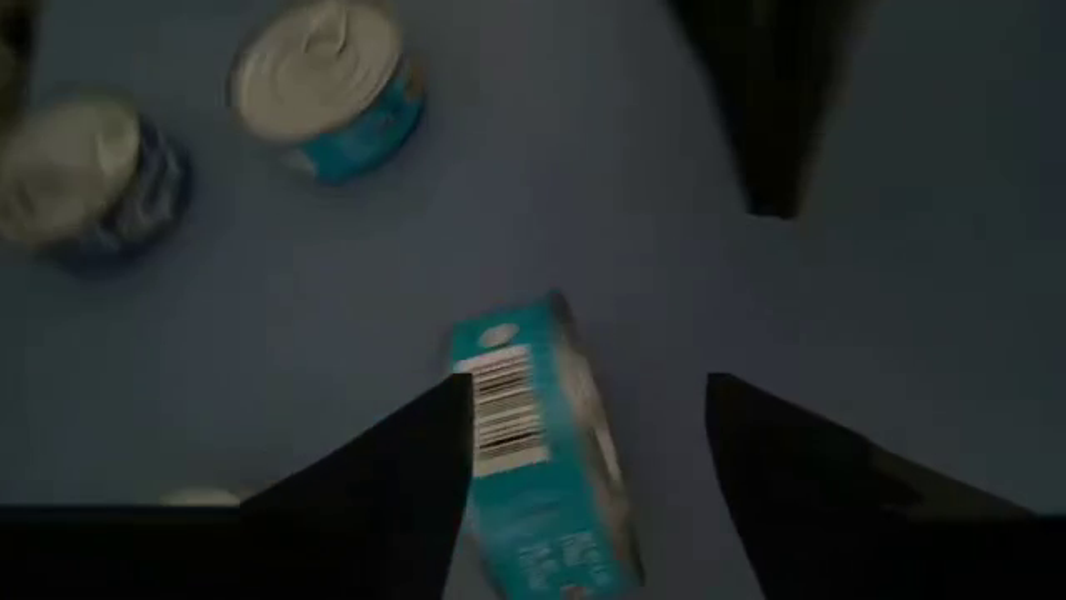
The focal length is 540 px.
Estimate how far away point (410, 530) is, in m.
0.069
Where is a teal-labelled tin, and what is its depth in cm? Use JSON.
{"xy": [542, 527], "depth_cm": 11.7}
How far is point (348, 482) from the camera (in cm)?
6.3
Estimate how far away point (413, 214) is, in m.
0.244
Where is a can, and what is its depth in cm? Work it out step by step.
Location: (94, 169)
Edge pixels: (94, 95), (94, 265)
Apparent size = 265 - 95 = 170 px
Actual size ≈ 8.5 cm
Distance from the camera = focal length · actual size / apparent size = 540 · 8.5 / 170 = 27.0 cm
